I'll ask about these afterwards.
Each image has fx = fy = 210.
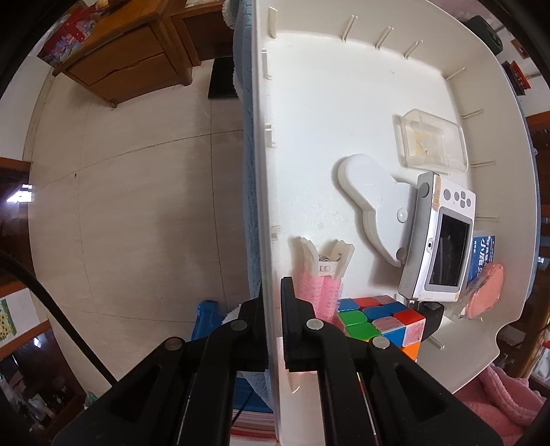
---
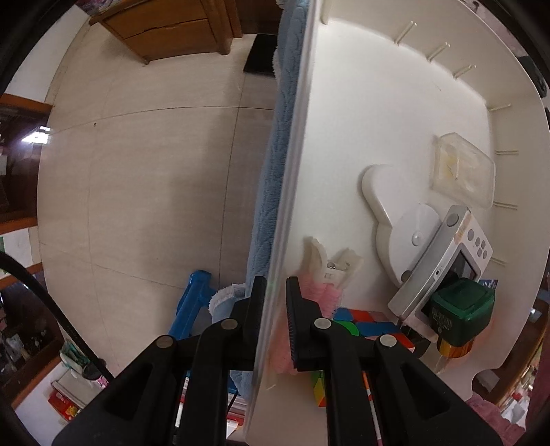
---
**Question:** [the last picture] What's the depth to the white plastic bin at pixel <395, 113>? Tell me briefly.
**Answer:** 13.0 centimetres from the camera.

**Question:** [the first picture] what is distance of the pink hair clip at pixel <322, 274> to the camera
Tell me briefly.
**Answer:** About 14.9 centimetres from the camera.

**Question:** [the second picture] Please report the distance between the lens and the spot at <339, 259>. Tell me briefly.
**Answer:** Looks like 15.8 centimetres.

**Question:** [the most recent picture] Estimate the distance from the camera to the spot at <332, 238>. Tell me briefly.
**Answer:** I'd estimate 15.4 centimetres.

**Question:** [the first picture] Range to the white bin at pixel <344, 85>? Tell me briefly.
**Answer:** Depth: 14.5 centimetres.

